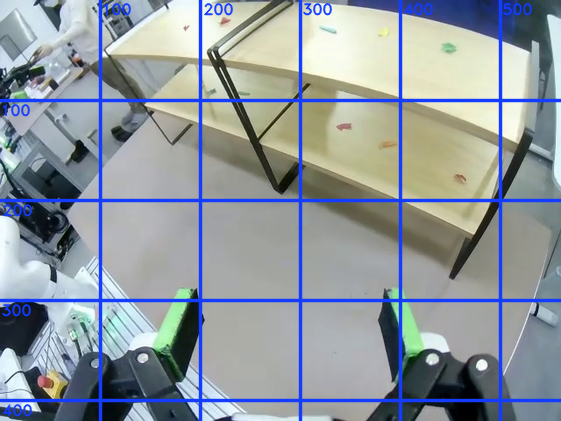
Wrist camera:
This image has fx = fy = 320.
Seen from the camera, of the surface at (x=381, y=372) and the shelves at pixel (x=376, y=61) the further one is the surface at (x=381, y=372).
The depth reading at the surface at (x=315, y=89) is 60.6 cm.
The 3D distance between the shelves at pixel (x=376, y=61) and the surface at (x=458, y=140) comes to 22.9 cm.
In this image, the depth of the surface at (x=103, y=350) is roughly 75.1 cm.
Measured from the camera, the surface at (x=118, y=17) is 355.1 cm away.
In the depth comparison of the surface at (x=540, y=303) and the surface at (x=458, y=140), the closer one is the surface at (x=458, y=140).
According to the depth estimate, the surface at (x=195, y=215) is 73.0 cm from the camera.
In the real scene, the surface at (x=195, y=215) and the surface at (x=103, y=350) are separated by 49.2 cm, point to point.
